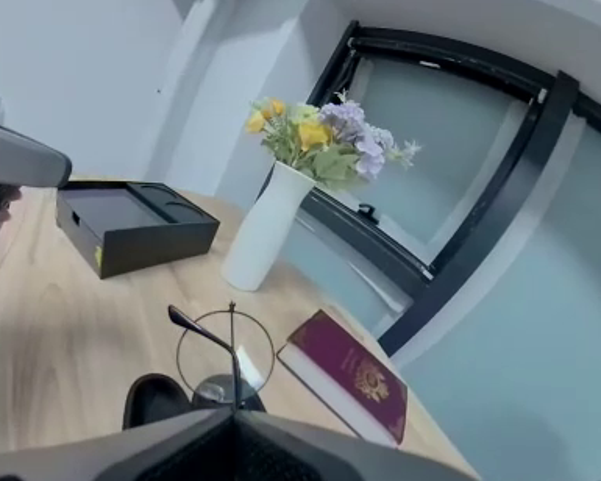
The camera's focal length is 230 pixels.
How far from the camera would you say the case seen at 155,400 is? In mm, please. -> 163 millimetres
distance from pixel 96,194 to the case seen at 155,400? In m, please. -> 0.401 metres
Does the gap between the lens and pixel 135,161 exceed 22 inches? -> Yes
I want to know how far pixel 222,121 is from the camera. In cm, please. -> 112.2 centimetres
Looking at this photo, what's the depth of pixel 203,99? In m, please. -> 1.298 metres
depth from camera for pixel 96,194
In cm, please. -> 35.0 centimetres
